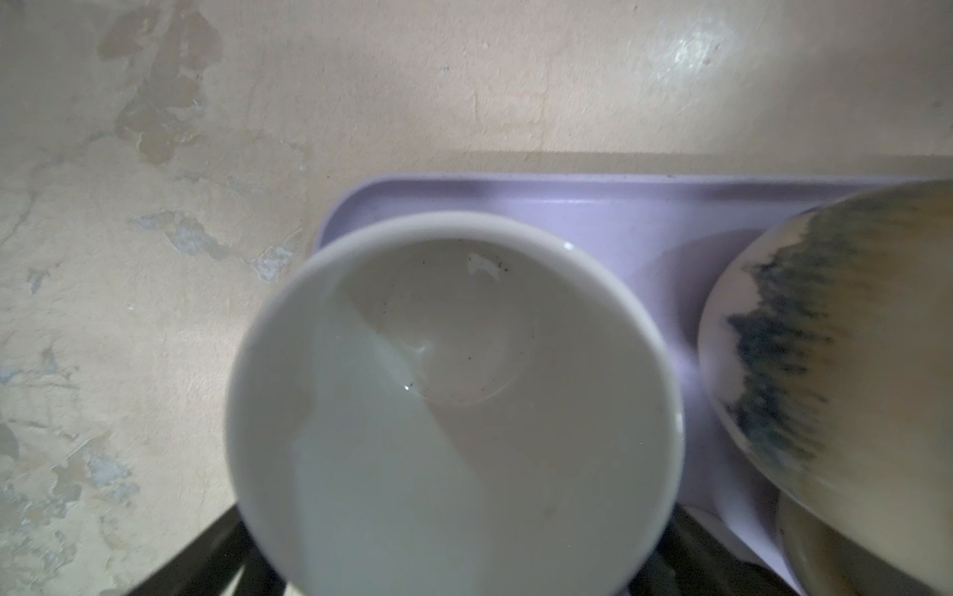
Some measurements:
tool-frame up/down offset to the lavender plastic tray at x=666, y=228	4.6 centimeters up
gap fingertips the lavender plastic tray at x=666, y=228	12.4 centimeters
